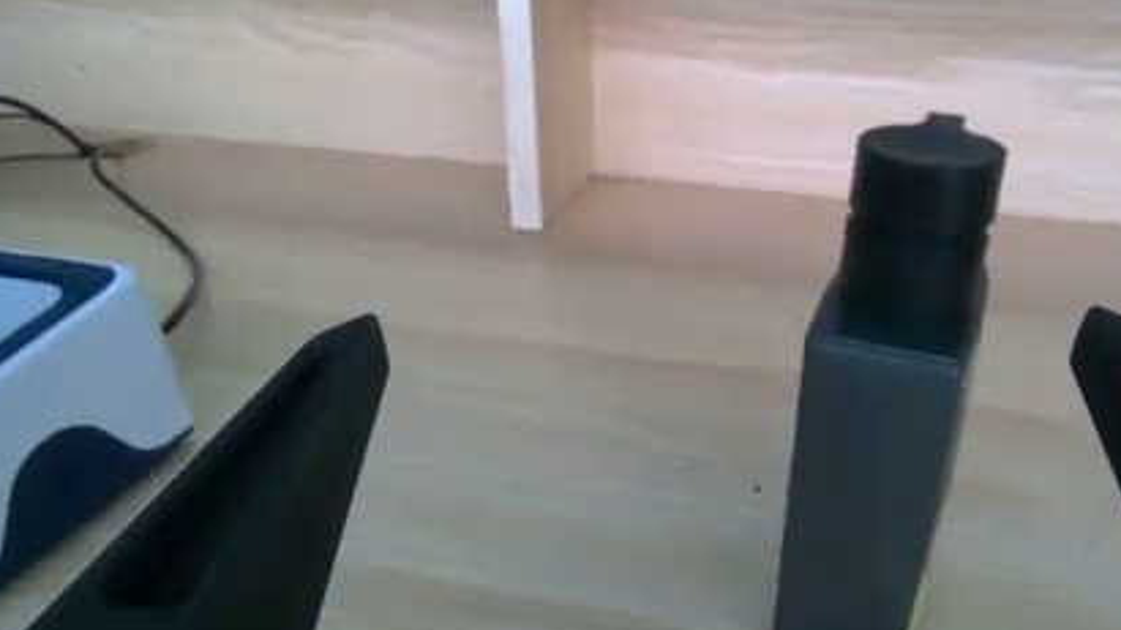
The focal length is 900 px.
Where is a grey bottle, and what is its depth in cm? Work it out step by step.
Position in the image: (893, 470)
Opposite edges: (799, 381), (962, 414)
Apparent size = √((962 - 799)² + (414 - 381)²) = 166 px
Physical size ≈ 3.4 cm
Distance = focal length · physical size / apparent size = 900 · 3.4 / 166 = 18.4 cm
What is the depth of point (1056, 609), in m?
0.259
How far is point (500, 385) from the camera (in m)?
0.363
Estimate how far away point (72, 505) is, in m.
0.276
